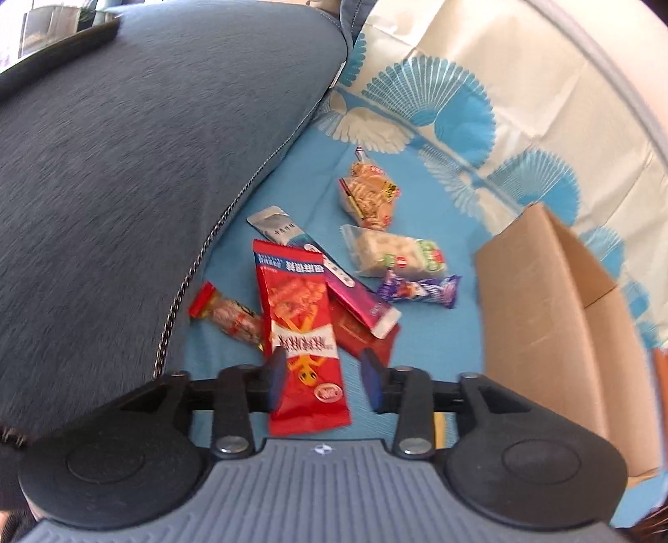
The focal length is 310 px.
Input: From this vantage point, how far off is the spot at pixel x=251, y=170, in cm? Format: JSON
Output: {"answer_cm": 24}
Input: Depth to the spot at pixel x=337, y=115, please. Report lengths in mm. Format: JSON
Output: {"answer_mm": 494}
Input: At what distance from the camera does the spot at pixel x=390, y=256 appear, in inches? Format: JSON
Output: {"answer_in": 11}
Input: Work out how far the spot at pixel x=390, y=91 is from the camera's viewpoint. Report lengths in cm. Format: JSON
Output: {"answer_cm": 47}
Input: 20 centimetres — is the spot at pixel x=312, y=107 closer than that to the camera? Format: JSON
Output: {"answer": false}
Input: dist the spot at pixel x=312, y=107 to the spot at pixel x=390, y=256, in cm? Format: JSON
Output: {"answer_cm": 26}
